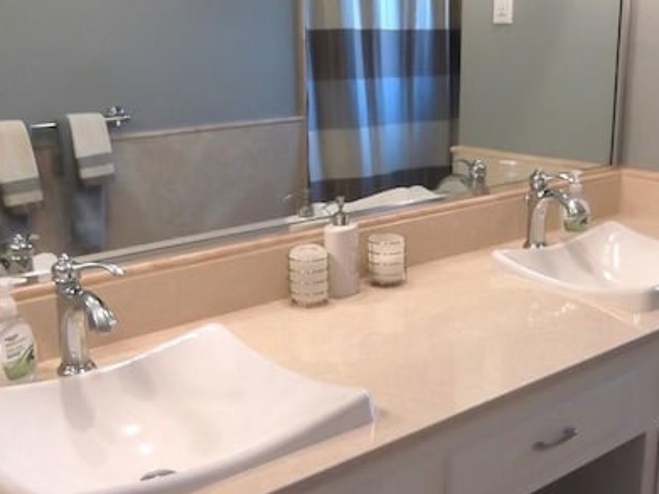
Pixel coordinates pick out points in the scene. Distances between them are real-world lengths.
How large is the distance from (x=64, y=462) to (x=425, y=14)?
4.47 feet

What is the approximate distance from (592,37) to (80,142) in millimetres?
1343

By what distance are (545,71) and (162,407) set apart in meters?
1.47

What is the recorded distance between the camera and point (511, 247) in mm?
2086

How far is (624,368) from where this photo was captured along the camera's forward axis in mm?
1528

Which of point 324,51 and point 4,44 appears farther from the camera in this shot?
point 324,51

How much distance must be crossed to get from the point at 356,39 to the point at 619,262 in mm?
793

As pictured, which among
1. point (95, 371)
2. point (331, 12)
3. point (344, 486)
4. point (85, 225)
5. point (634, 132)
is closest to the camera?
point (344, 486)

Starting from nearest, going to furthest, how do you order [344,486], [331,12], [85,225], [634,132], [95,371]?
[344,486]
[95,371]
[85,225]
[331,12]
[634,132]

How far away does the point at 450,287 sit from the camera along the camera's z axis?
1797 mm

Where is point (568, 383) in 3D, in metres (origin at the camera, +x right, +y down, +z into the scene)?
(0.38, 0.22, 1.42)

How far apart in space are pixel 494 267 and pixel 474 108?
502 millimetres

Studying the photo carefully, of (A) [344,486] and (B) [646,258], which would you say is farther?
(B) [646,258]

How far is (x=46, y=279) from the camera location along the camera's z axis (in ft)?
4.77

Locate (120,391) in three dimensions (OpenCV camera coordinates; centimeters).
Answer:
(-31, 21, 135)

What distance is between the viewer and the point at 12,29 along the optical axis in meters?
1.67

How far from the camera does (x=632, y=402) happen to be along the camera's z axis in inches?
61.8

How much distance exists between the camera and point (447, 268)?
193 centimetres

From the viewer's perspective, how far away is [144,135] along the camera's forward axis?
1792 mm

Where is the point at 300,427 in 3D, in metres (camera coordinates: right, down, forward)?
(-0.04, 0.22, 1.12)

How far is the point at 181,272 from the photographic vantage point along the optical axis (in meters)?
1.58

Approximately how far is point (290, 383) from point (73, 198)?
0.60m

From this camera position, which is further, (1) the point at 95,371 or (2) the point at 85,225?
(2) the point at 85,225
